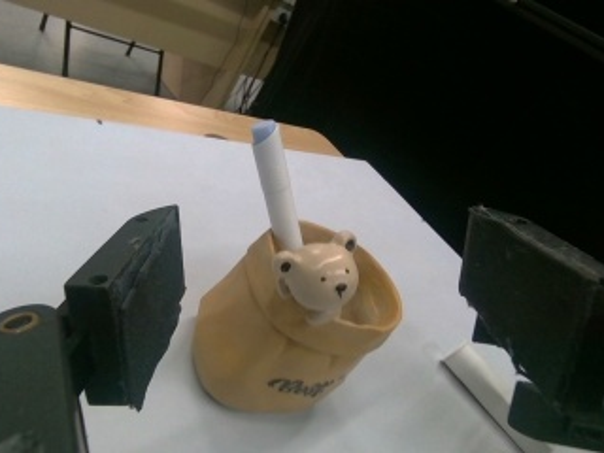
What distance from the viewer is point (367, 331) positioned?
177 mm

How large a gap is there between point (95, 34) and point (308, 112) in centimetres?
130.4

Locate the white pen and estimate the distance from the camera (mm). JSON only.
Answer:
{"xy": [276, 185], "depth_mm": 171}

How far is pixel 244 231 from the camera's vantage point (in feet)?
1.045

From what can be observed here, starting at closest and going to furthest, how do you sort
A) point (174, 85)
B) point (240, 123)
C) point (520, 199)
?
point (240, 123), point (520, 199), point (174, 85)

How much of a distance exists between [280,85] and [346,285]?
4.868ft

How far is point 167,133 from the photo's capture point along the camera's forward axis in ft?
1.195

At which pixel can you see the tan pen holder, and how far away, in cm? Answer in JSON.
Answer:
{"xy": [297, 331], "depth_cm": 16.8}

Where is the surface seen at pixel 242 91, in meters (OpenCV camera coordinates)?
(-0.270, -0.609, 1.837)

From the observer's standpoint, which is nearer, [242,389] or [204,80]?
[242,389]

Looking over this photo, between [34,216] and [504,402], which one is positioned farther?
[504,402]

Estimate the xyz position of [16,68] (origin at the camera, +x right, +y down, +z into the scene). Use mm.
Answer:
(-252, -139, 346)

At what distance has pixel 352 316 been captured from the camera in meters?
0.227

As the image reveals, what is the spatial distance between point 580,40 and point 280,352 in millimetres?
1130

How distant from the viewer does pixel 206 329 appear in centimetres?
19.5

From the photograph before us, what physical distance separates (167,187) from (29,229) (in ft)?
0.356

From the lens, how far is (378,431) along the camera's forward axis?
243mm

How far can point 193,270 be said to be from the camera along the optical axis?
0.256m

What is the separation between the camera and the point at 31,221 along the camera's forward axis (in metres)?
0.215
